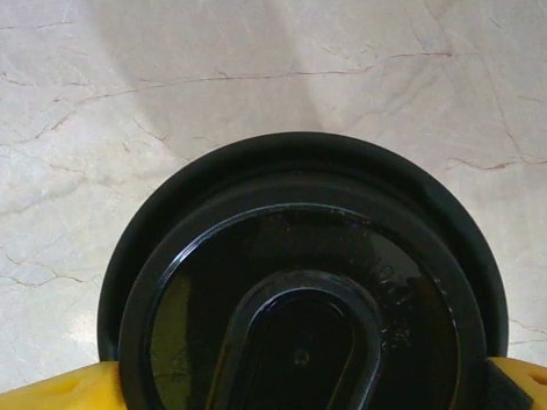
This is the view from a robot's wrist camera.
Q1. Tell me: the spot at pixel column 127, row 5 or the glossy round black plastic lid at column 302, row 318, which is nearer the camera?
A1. The glossy round black plastic lid at column 302, row 318.

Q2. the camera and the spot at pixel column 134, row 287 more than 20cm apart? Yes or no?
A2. No.

